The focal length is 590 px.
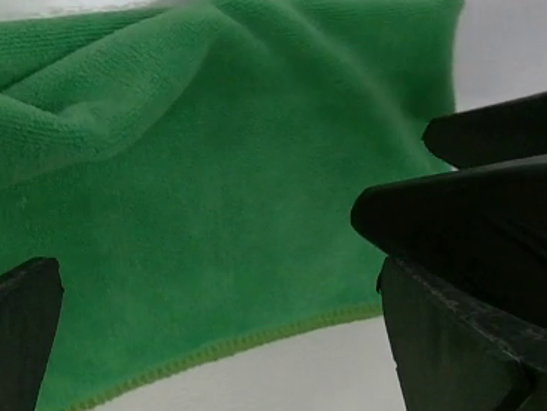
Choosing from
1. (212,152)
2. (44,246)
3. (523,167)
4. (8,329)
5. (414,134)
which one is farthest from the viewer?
(414,134)

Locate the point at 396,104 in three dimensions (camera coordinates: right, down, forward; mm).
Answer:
(53, -44, 259)

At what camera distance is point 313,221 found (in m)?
0.254

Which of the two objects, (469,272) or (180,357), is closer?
(469,272)

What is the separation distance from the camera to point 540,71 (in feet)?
1.062

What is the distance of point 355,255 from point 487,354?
0.183 m

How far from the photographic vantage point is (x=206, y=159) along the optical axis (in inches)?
8.96

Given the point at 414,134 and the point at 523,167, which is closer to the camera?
the point at 523,167

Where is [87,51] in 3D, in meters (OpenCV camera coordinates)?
(-0.061, -0.050, 0.188)

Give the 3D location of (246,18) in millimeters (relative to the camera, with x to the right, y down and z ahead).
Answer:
(-10, -68, 213)

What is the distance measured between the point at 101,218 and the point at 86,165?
0.94 inches

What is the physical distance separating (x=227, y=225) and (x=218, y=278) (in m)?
0.022

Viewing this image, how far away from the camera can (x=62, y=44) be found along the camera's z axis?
0.185m

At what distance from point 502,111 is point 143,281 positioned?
0.151 metres

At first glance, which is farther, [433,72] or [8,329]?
[433,72]

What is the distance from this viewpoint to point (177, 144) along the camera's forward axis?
22.0 centimetres

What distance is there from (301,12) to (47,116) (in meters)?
0.107

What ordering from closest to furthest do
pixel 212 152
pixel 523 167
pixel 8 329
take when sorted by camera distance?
pixel 8 329
pixel 523 167
pixel 212 152

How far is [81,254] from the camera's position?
211mm

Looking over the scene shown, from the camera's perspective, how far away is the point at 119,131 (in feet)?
0.625

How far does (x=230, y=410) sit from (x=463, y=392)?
194mm

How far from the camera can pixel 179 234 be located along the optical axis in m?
0.228

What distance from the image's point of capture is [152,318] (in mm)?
229
